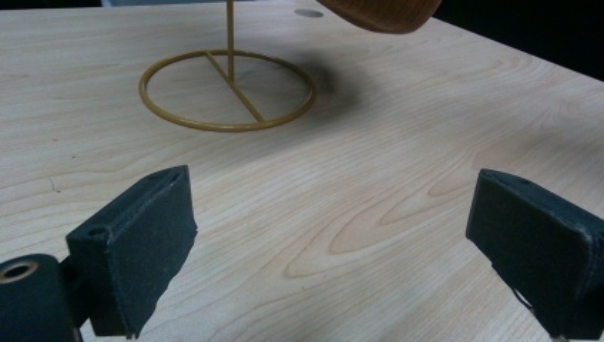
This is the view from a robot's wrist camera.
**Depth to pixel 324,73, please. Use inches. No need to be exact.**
14

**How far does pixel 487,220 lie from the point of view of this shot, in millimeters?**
84

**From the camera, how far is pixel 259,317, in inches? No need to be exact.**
5

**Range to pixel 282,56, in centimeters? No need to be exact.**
37

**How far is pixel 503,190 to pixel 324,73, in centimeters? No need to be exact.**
29

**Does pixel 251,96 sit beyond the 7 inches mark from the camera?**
Yes.

